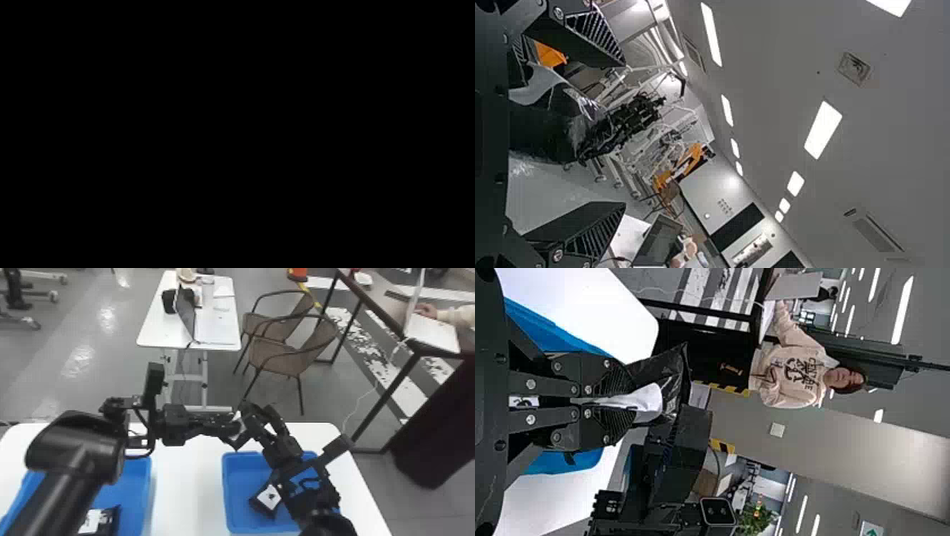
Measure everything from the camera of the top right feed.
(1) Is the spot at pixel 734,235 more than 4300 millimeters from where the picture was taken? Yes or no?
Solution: yes
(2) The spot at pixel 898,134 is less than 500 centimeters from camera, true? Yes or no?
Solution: yes
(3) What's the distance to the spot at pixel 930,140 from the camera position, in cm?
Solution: It's about 190.6 centimeters away.
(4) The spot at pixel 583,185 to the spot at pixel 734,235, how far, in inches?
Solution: About 236.0 inches.
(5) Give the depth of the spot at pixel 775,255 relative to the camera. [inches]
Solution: It's 307.3 inches away.
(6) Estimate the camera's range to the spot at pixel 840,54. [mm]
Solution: Roughly 2144 millimeters from the viewpoint.
